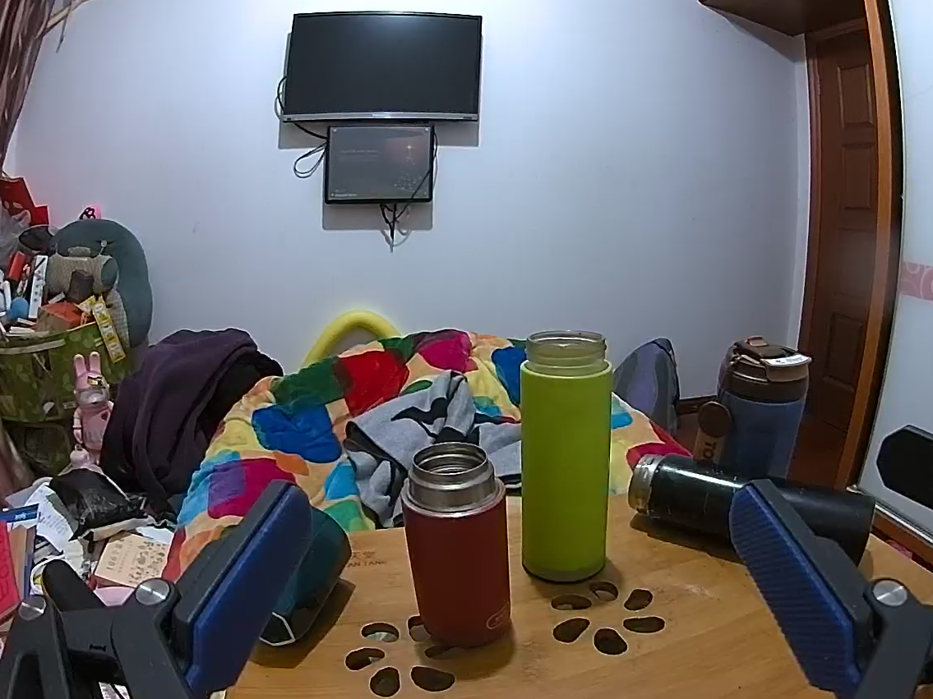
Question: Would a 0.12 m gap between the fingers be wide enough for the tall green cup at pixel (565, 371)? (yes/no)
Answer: yes

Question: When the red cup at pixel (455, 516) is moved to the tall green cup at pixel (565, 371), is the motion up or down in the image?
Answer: up

